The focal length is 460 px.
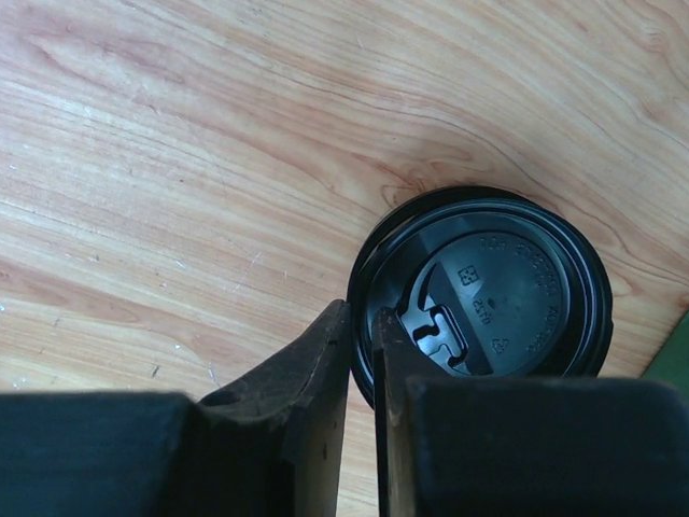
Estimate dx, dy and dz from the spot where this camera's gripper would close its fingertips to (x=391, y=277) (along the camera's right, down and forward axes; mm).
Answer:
(11, -11, 9)

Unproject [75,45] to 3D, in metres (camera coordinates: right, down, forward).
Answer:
(-0.087, -0.069, 0.155)

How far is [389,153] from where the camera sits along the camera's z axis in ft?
0.572

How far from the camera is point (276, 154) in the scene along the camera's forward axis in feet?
0.567

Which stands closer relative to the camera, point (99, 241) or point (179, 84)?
point (179, 84)

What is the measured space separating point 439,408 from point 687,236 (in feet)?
0.728

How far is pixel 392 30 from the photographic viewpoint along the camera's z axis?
156 millimetres

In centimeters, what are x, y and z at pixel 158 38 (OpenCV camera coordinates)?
(-6.0, -7.2, 15.4)

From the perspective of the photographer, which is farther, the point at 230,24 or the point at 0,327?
the point at 0,327

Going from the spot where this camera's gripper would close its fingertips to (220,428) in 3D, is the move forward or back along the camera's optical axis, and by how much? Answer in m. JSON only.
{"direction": "back", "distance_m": 0.105}

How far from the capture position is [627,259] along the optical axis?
0.200 meters

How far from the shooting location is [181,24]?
0.153 m

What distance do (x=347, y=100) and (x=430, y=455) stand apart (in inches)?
5.96

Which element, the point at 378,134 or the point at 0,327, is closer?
the point at 378,134

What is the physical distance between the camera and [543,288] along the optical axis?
161 millimetres

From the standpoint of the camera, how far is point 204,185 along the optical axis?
17.7cm

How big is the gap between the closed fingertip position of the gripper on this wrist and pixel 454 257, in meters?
0.038

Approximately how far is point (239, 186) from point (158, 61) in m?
0.049

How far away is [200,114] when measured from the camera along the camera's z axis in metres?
0.165

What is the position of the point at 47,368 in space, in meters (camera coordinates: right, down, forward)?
(-0.128, 0.048, 0.209)

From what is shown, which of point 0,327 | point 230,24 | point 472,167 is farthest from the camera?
point 0,327

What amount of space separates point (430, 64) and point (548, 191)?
71mm

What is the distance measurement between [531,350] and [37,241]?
7.56 inches

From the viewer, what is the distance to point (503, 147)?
17.5cm

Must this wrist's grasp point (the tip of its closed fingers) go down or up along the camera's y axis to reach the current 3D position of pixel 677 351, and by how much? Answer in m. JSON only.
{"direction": "down", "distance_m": 0.029}

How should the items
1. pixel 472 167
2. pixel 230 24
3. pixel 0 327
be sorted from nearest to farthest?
pixel 230 24 → pixel 472 167 → pixel 0 327
